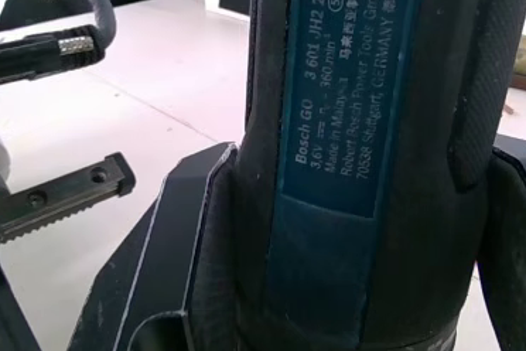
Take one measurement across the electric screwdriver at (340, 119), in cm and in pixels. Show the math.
True size ≈ 3.2 cm
Opposite edges: (248, 112), (494, 131)
Size in the image = √((494 − 248)² + (131 − 112)²) = 247 px
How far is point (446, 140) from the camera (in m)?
0.07
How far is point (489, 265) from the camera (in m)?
0.08
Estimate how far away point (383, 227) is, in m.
0.07
